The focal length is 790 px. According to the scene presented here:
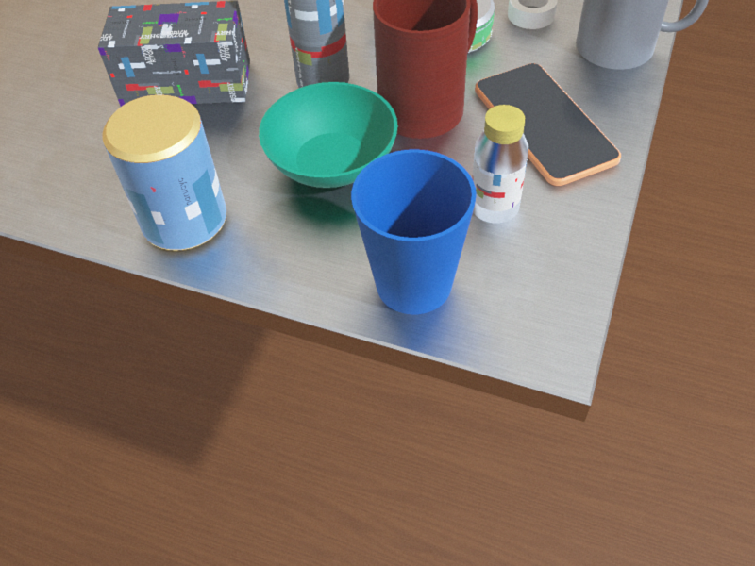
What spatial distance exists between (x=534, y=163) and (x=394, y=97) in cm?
13.8

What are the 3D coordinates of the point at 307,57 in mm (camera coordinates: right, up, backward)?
(-65, 210, -729)

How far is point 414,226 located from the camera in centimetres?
62.2

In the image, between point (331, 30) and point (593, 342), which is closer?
point (593, 342)

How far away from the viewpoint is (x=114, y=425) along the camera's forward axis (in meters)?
1.29

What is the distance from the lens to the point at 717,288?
4.622 ft

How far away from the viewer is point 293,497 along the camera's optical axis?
3.963 feet

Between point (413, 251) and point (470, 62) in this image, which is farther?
point (470, 62)

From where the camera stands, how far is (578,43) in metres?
0.79

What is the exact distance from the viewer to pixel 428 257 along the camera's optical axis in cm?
54.0

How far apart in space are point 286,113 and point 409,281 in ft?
0.78

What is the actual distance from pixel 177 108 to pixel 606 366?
940 mm

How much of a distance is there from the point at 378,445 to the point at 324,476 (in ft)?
0.33

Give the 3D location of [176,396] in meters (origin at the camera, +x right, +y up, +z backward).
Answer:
(-0.338, -0.191, -1.321)

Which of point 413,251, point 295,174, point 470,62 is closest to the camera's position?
point 413,251

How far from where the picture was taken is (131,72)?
738 mm

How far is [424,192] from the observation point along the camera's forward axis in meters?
0.60
